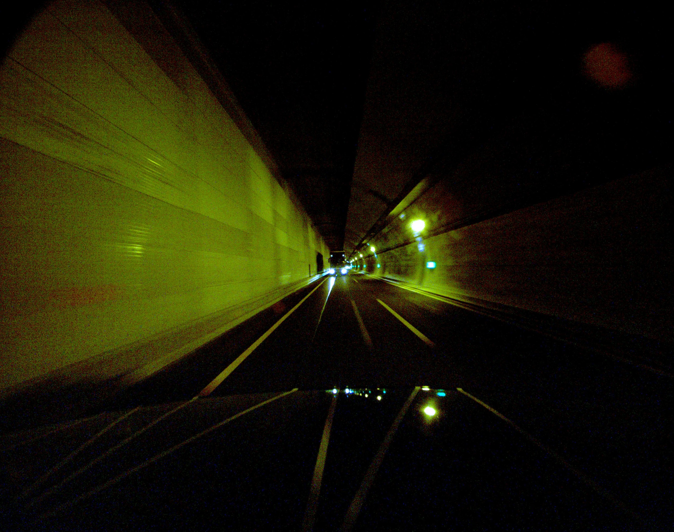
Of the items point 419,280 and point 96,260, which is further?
point 419,280

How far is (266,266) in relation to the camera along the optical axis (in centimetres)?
1213

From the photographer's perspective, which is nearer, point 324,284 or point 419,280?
point 419,280

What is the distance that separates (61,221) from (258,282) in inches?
302

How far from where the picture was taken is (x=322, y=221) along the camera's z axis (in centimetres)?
3424

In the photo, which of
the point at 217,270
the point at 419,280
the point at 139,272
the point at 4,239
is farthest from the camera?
the point at 419,280

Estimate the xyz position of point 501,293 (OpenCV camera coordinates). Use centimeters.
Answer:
(555, 86, 802)

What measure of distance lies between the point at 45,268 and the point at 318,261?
3642 centimetres

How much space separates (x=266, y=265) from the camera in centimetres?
1206

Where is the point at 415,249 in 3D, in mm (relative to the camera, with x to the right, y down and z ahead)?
(5636, -1402, 17372)

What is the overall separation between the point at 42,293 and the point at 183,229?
3085mm

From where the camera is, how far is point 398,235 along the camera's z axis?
64.7ft

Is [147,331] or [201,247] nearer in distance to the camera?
[147,331]

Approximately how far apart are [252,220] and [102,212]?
22.5 feet

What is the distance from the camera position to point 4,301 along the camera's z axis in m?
2.64

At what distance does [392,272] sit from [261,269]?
17.1 meters

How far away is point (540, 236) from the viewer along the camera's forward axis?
6.58 m

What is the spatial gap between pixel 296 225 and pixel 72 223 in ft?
59.8

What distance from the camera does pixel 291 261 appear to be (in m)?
18.5

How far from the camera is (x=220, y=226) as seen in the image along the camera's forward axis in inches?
298

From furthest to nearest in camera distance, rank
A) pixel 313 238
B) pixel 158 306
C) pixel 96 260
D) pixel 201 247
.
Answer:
1. pixel 313 238
2. pixel 201 247
3. pixel 158 306
4. pixel 96 260

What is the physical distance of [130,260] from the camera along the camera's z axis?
14.0ft

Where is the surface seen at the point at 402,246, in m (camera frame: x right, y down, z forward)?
(5.53, -1.90, 20.49)
